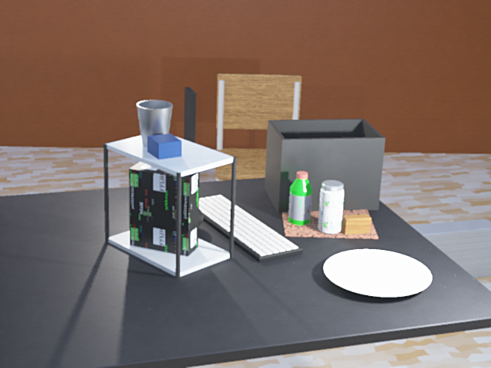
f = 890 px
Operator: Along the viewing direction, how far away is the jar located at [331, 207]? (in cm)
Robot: 239 cm.
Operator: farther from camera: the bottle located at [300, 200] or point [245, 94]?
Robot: Point [245, 94].
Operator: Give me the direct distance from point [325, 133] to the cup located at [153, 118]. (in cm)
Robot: 70 cm.
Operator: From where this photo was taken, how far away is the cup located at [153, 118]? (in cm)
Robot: 218 cm.
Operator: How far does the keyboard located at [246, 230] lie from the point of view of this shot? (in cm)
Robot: 239 cm.
